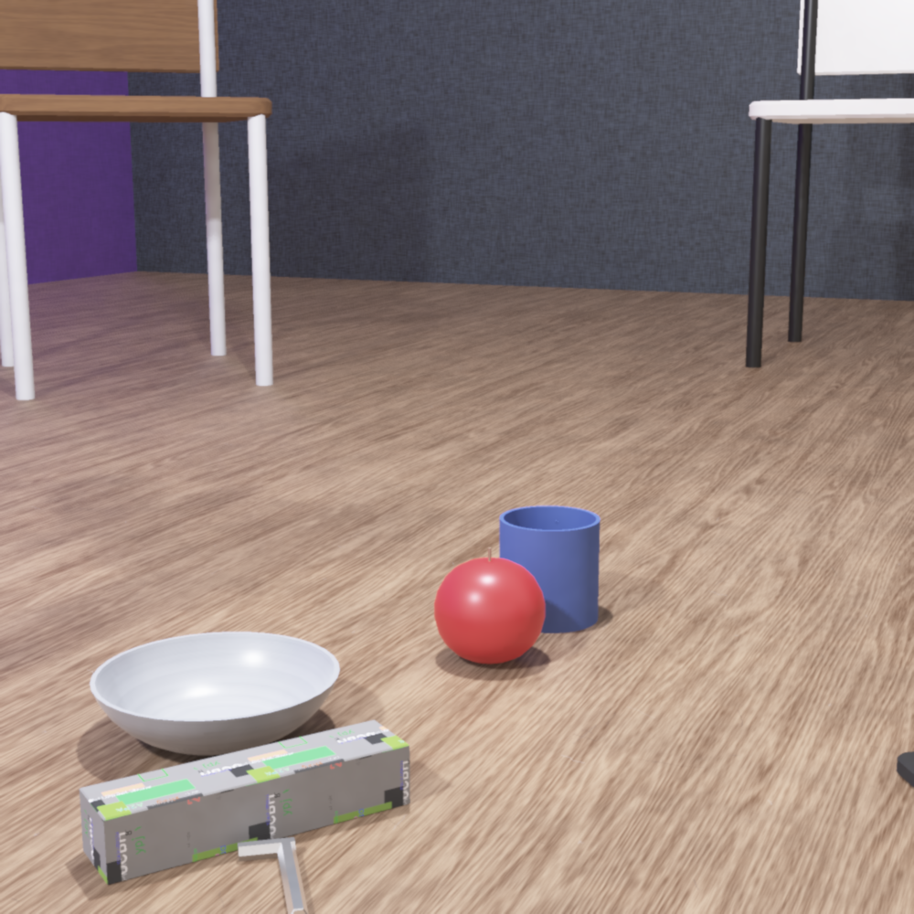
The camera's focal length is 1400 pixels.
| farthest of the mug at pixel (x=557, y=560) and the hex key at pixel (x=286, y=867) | mug |
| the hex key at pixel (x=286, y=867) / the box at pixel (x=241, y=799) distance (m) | 0.05 |
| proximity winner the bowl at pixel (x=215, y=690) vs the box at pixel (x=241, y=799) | box |
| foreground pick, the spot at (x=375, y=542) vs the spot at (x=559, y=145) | spot at (x=375, y=542) |
